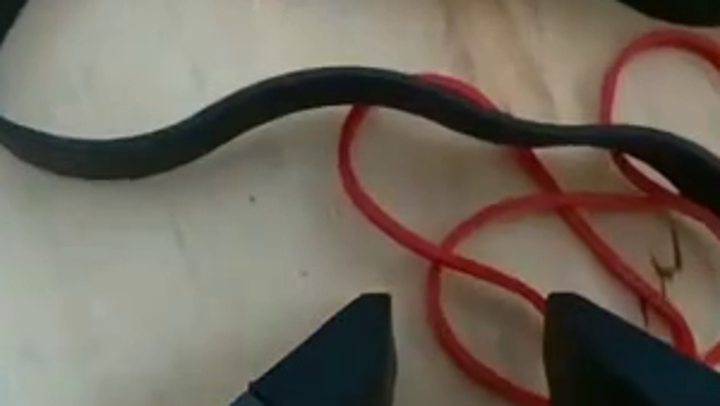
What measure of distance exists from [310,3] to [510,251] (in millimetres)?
48

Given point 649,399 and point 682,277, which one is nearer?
point 649,399

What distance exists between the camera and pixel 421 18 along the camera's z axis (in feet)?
0.396

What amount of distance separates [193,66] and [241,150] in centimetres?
1.4

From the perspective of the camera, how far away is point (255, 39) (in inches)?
4.56

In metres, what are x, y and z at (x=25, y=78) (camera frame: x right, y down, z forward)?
(-0.046, -0.017, 0.110)

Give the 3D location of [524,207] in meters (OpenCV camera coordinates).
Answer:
(0.024, 0.001, 0.113)

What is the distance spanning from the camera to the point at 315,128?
0.372ft

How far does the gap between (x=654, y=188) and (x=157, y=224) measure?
2.85 inches

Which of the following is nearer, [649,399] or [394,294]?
[649,399]

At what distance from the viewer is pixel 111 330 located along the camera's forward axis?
102 millimetres

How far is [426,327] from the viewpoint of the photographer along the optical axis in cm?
10.8

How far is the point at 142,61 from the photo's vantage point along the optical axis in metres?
0.113

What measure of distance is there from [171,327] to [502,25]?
0.222 ft

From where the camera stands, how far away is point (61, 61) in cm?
11.1

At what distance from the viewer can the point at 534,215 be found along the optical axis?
0.373 ft
